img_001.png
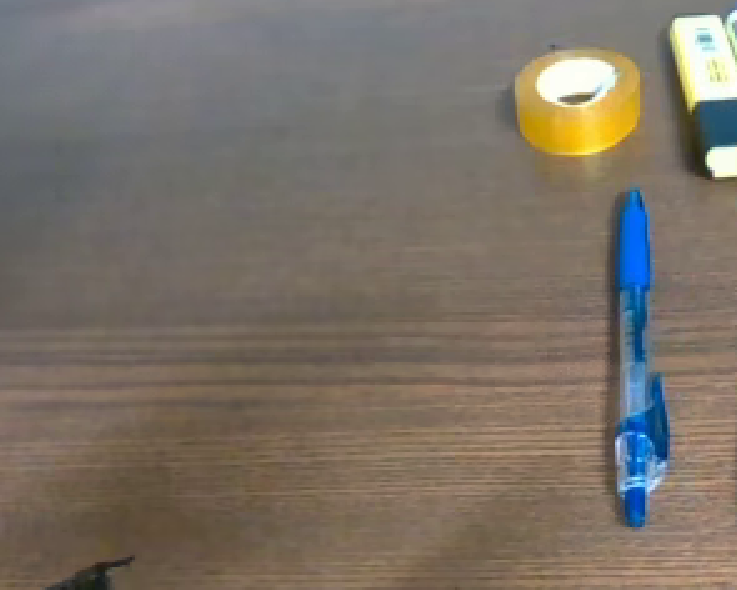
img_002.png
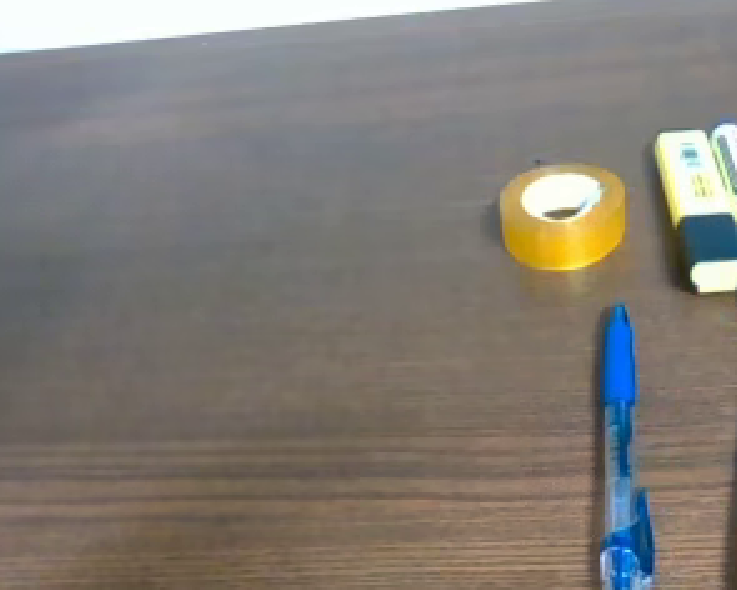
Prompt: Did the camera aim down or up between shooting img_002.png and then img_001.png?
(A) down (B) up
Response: (A) down

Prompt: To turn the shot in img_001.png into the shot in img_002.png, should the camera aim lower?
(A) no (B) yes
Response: (A) no

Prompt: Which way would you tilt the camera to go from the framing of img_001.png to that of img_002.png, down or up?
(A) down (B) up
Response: (B) up

